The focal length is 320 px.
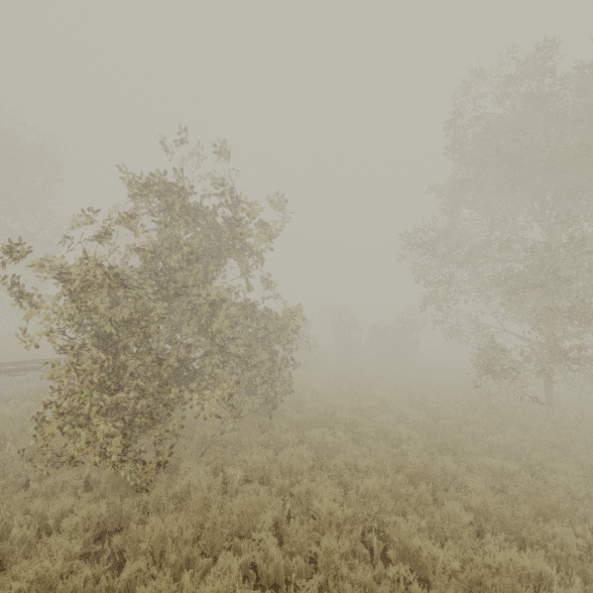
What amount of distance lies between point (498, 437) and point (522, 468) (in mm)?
1572

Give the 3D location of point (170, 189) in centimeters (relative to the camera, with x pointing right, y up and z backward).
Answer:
(-261, 221, -669)

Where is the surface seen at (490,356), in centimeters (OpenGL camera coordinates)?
(735, -230, -1229)

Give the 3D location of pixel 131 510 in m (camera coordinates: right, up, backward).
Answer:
(-2.66, -3.47, -5.13)

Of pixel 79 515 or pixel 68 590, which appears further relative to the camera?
pixel 79 515

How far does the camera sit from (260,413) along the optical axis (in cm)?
1020

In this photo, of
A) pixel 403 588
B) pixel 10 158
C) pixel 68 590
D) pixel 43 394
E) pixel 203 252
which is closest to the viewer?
pixel 68 590

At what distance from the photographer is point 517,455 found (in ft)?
29.9

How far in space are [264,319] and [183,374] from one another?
11.3ft

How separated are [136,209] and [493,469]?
380 inches

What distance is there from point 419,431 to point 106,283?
10.4 m

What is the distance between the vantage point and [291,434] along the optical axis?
29.4 feet

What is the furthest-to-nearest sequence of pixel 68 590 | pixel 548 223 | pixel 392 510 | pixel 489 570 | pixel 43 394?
pixel 548 223, pixel 43 394, pixel 392 510, pixel 489 570, pixel 68 590

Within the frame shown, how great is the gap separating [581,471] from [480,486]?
265 centimetres

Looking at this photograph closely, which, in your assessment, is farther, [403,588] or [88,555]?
[88,555]

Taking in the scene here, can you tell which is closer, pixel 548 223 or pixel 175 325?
pixel 175 325

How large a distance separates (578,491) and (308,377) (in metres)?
12.3

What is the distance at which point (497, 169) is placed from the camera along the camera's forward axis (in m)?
13.5

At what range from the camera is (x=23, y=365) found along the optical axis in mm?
13299

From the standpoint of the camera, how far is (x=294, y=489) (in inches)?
227

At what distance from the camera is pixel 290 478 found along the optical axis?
654 cm

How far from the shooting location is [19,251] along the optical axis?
16.5 feet

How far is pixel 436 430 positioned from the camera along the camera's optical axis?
9.55 m
